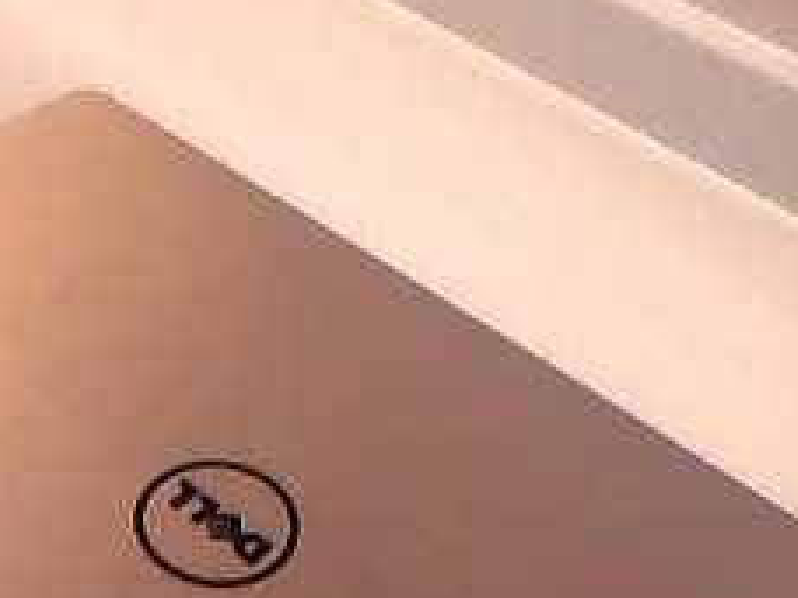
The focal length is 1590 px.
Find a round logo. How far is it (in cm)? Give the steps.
Pixel: (215, 522)
Endpoints: (134, 522), (299, 522)
Size in pixels = 299 − 134 = 165 px
True size ≈ 4.0 cm
Depth = focal length × true size ÷ size in pixels = 1590 × 4.0 ÷ 165 = 38.5 cm
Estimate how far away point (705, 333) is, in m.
0.517
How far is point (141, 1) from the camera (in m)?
0.631
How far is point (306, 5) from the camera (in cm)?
65.2
